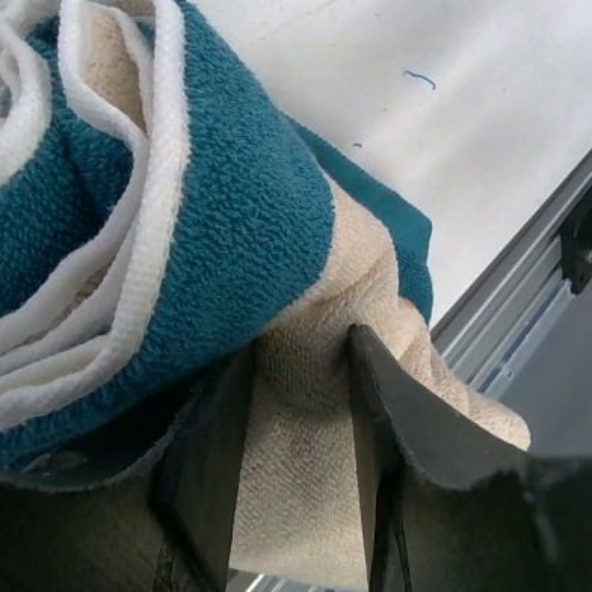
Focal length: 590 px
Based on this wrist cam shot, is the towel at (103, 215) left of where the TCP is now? Yes
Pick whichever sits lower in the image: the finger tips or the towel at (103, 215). The finger tips
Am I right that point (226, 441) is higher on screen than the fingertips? No
